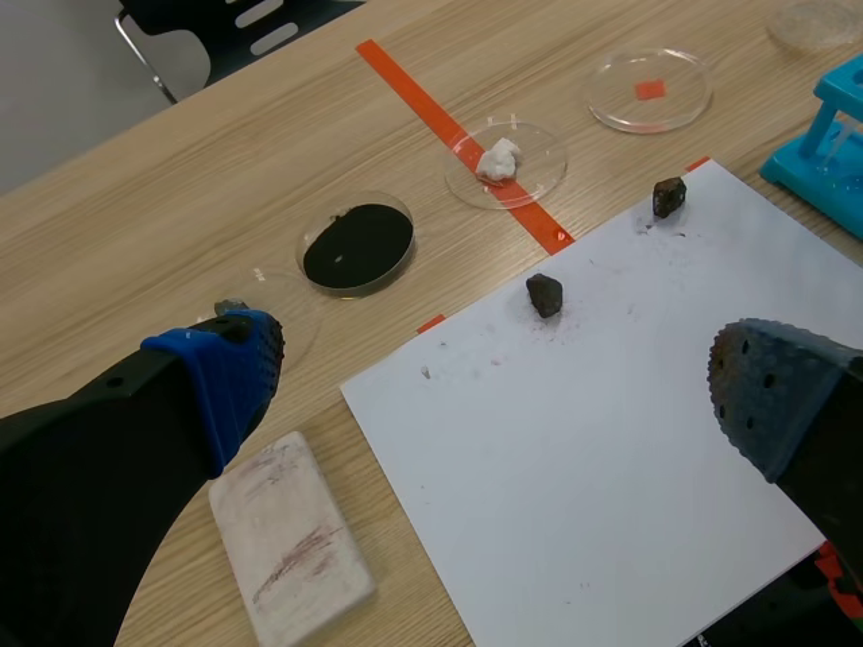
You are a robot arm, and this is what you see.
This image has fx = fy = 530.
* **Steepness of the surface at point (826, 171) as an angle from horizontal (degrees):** 7°
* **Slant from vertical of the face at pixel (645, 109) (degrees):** 90°
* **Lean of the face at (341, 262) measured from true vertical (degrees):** 87°
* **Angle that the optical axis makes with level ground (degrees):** 57°
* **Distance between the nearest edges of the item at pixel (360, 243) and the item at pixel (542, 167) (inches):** 1.5 inches
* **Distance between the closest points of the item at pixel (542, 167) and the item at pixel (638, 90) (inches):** 1.5 inches
